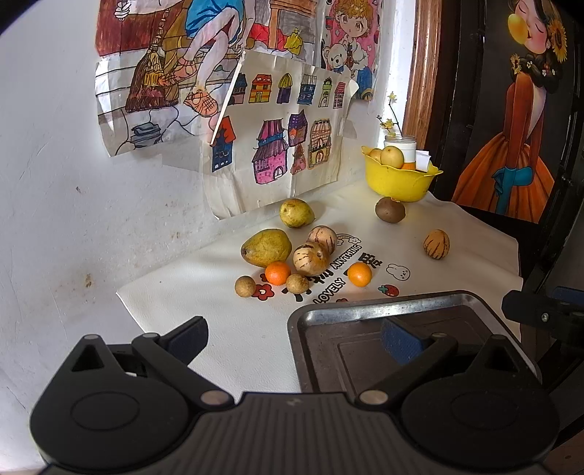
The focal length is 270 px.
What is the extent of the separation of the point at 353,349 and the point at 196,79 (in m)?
0.380

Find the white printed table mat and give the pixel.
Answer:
(204, 311)

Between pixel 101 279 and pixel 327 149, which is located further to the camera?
pixel 327 149

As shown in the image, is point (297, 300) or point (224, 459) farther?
point (297, 300)

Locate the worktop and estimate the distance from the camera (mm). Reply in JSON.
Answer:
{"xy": [226, 314], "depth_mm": 312}

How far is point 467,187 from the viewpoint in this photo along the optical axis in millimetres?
882

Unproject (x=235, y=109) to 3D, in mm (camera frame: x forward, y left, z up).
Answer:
(342, 83, 206)

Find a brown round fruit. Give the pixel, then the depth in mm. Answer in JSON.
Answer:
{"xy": [390, 211], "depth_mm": 522}

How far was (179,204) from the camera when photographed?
35.5 centimetres

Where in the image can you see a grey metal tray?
(394,311)

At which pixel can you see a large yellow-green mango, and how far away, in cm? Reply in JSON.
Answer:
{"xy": [266, 247], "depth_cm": 35.8}

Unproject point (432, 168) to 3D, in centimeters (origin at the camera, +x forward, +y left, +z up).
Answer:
(63.6, -37.2, 23.0)

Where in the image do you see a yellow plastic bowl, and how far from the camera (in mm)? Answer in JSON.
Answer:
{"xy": [399, 182], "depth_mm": 582}

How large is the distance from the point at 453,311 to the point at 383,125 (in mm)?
505

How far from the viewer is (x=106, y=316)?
0.314 metres

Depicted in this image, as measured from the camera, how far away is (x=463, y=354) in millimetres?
77

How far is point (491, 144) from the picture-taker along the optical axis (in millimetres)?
765

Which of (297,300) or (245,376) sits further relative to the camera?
(297,300)

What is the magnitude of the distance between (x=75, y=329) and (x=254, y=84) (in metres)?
0.439

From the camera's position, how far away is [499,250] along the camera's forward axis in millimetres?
497

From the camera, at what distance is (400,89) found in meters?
0.624

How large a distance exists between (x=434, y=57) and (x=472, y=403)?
0.804 metres

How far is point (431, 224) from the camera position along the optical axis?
21.88 inches
